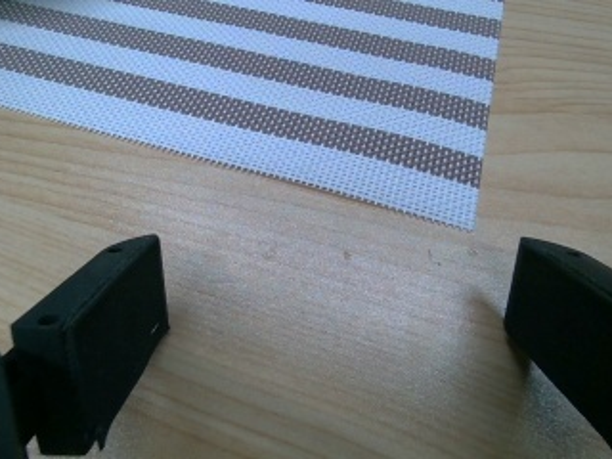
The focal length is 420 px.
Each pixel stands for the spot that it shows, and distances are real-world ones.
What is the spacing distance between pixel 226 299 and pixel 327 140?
57 millimetres

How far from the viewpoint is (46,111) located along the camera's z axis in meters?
0.133

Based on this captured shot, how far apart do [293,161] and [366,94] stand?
0.118 ft

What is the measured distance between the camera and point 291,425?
0.298 feet

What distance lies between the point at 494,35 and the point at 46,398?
172 millimetres

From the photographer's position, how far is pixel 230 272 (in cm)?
10.8

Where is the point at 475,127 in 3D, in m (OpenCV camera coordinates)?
(0.054, -0.032, 0.132)

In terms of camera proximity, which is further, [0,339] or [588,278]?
[0,339]

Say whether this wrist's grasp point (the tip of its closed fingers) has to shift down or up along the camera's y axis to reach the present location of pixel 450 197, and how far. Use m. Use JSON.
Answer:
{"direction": "up", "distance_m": 0.018}

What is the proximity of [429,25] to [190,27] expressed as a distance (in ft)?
0.291

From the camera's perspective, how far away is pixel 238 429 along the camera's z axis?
0.296 feet

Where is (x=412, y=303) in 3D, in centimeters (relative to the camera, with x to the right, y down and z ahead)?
(2.7, 1.9, 10.5)

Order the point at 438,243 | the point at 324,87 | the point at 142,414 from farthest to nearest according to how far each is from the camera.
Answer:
the point at 324,87
the point at 438,243
the point at 142,414

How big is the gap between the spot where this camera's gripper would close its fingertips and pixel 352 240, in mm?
8

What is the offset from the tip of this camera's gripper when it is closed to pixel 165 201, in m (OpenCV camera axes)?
(-0.047, -0.017, 0.005)

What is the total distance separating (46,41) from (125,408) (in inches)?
5.29

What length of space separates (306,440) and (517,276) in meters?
0.057

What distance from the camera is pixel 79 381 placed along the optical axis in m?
0.059

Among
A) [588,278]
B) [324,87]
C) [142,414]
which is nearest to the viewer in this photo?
[588,278]

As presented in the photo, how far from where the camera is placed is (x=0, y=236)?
0.112m

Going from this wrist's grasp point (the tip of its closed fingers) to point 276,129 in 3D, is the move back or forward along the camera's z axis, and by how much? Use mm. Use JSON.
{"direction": "forward", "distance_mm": 18}

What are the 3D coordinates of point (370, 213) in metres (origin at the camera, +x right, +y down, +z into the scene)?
(0.018, -0.005, 0.117)

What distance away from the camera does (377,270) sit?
4.29 inches

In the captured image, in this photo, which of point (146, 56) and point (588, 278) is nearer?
point (588, 278)

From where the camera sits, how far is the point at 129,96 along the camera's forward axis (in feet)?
0.447

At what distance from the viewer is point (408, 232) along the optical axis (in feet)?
0.375
